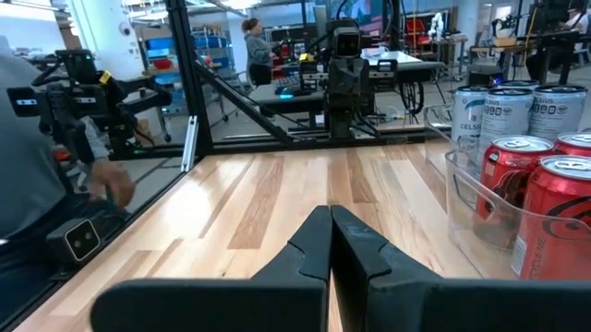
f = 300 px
Operator: How far into the scene is the spot at (43, 285), counting from the camera? Roughly is fine.
Robot: 14 inches
Operator: closest to cam between the spot at (180, 148) and the spot at (478, 187)?
Robot: the spot at (478, 187)
Operator: If you stretched a string from the spot at (180, 148) straight to the spot at (478, 187), how long would it be? Roughly is fine.
Robot: 29 inches
Operator: Judge whether the spot at (403, 81) lies more than 25 inches away from the camera. (Y/N)
Robot: Y
Operator: How far is the spot at (43, 285) away from the spot at (479, 244)? Roughly is fine.
Robot: 21 inches
Operator: How far back from the lens is the spot at (462, 47)? Roughly is fine.
Robot: 170 inches
